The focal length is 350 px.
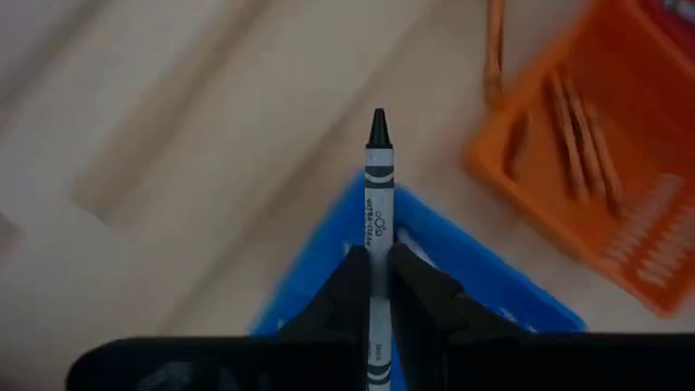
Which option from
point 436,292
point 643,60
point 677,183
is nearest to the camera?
point 436,292

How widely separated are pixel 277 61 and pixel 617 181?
24.2 centimetres

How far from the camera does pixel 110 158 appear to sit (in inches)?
7.90

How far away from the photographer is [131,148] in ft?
0.662

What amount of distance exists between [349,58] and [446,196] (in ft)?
0.355

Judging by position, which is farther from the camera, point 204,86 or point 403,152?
point 403,152

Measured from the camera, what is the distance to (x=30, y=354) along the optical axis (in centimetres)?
20.6

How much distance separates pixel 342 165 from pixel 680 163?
8.95 inches

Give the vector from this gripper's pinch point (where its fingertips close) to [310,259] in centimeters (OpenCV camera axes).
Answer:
(-2.9, 0.9, 5.7)

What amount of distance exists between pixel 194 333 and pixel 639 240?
29.8 centimetres

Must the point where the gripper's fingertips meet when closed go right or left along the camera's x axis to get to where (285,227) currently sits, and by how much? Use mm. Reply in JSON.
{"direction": "left", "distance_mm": 51}

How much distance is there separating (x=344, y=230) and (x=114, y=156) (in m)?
0.143

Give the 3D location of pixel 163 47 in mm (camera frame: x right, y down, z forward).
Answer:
(-106, -86, 198)

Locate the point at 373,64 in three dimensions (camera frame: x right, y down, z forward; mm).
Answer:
(14, -83, 217)

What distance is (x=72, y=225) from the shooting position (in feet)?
0.661

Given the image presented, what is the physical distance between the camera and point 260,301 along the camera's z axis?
0.735ft

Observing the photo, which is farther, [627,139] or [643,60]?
[627,139]

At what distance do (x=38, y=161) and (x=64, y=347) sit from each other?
0.111 metres

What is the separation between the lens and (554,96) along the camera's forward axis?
9.03 inches

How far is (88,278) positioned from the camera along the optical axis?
8.12 inches

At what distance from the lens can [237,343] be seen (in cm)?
3.3

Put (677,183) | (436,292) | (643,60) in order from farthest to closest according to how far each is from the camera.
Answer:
(677,183) → (643,60) → (436,292)

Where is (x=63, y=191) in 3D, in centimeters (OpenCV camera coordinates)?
(-16.4, -0.4, 19.9)

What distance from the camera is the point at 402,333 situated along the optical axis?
8.3 cm

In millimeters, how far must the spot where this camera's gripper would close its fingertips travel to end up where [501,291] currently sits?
116

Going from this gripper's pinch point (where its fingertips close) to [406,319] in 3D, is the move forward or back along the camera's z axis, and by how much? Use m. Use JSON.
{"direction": "back", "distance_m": 0.031}
